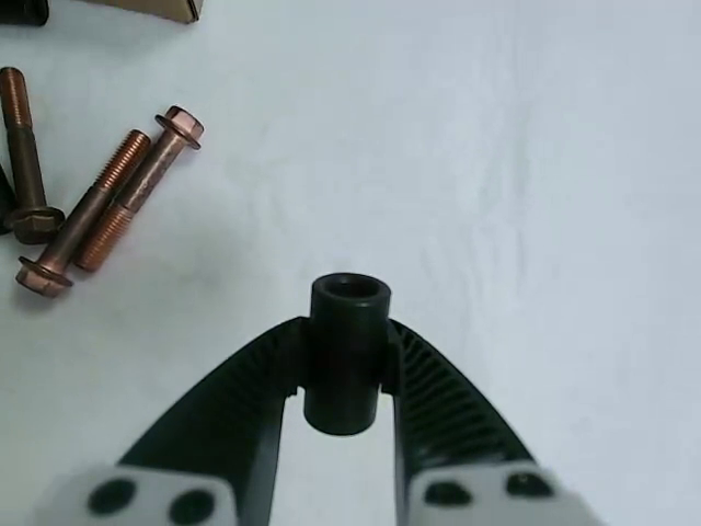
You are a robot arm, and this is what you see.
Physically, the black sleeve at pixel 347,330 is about 43 millimeters in length.
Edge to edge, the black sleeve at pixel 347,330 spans 22 millimeters.
